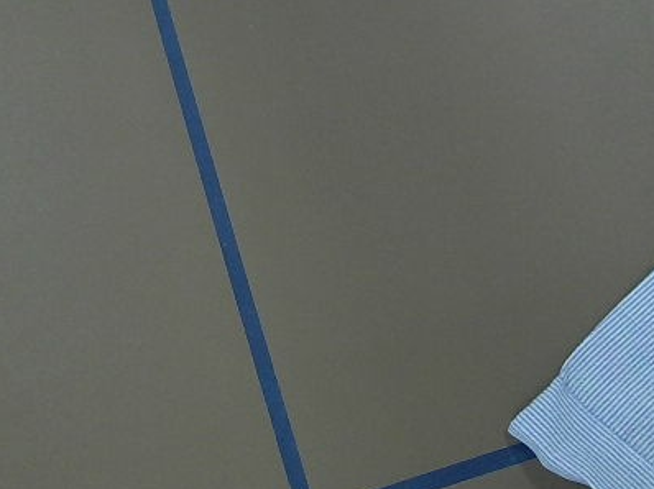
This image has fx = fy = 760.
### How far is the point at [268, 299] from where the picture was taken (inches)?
Around 17.6 inches.

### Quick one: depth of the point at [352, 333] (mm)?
Around 435 millimeters.

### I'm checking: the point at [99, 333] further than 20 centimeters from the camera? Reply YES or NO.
YES

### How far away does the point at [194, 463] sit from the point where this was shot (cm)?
That's 42.9 centimeters.

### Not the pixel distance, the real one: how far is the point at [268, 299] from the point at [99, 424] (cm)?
The distance is about 12.0 centimeters.

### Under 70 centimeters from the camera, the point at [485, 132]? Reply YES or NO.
YES

